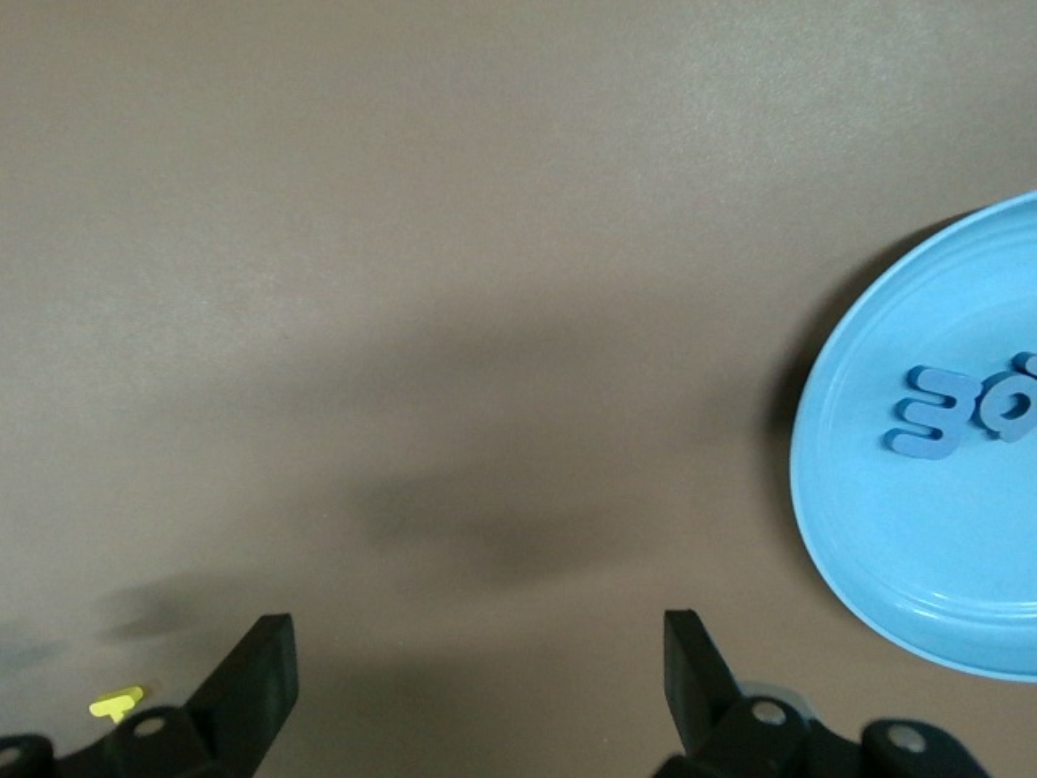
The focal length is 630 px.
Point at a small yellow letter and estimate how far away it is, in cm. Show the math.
Location: (114, 705)
Opposite edges: (101, 718), (133, 686)
Size in pixels = √((133 - 101)² + (718 - 686)²) = 45 px
Real size ≈ 2.7 cm
Distance from the camera = focal length · real size / size in pixels = 630 · 2.7 / 45 = 37.8 cm
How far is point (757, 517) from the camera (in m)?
0.282
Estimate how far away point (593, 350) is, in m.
0.275
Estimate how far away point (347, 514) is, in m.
0.315
